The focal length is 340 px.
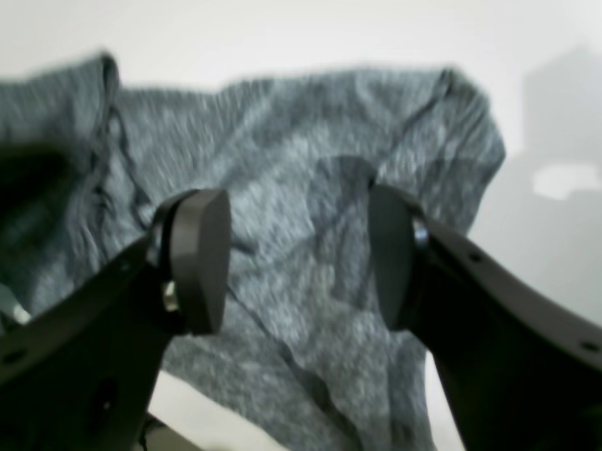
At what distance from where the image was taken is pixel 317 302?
19.4 centimetres

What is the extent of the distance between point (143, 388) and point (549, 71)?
0.628 feet

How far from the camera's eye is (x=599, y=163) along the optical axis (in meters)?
0.144

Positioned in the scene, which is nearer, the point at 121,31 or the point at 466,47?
the point at 466,47

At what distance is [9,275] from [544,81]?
1.237 feet

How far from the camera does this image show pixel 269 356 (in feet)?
0.674

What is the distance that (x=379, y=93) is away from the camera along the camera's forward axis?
17.6 centimetres

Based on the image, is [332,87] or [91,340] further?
[332,87]

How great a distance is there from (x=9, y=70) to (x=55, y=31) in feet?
0.201

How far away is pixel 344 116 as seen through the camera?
0.183 m

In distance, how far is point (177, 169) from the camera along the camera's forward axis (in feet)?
0.741

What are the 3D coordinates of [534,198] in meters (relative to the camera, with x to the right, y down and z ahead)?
(0.103, -0.012, 0.153)

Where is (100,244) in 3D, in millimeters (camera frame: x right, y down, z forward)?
(-148, 14, 250)

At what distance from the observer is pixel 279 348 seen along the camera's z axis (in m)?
0.203

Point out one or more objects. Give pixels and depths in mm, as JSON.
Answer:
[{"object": "bare table", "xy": [581, 263], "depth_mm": 148}, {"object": "T-shirt", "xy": [294, 157], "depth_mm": 194}]

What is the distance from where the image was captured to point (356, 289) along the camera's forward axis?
0.186 meters

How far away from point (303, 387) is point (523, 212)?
0.147 meters
